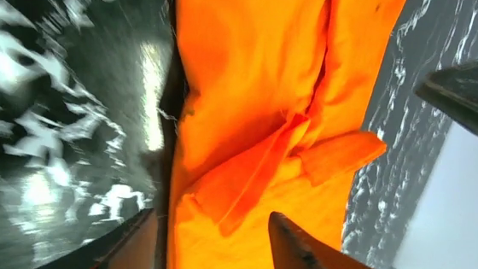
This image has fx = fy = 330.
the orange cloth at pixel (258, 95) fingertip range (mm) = 88
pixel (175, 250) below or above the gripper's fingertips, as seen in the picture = below
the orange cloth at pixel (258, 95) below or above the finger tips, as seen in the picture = above
